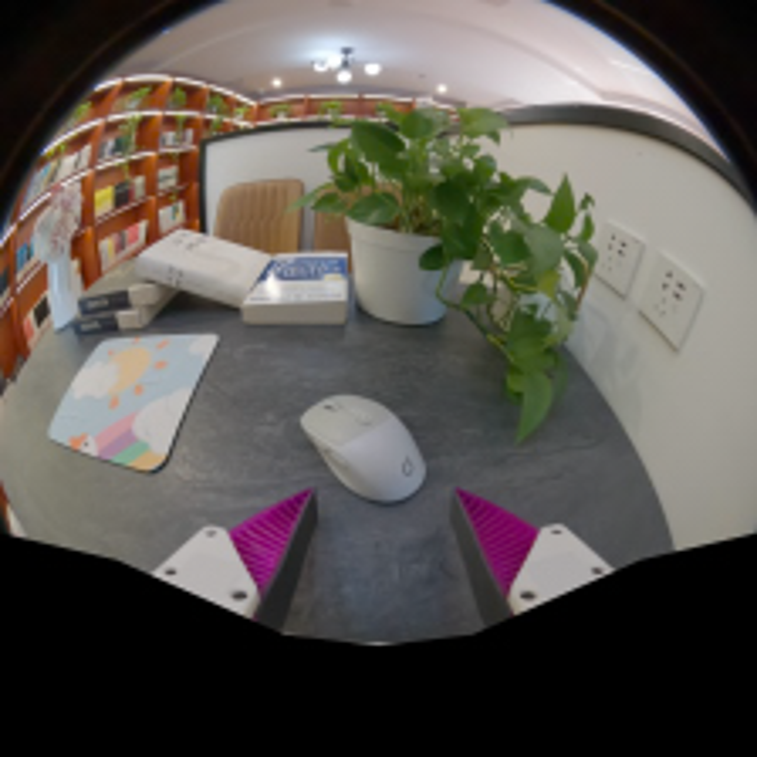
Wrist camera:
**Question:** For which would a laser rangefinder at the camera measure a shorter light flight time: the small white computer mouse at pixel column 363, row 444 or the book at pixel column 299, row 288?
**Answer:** the small white computer mouse

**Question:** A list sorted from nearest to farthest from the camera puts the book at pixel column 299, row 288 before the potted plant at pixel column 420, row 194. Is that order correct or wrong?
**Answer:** wrong

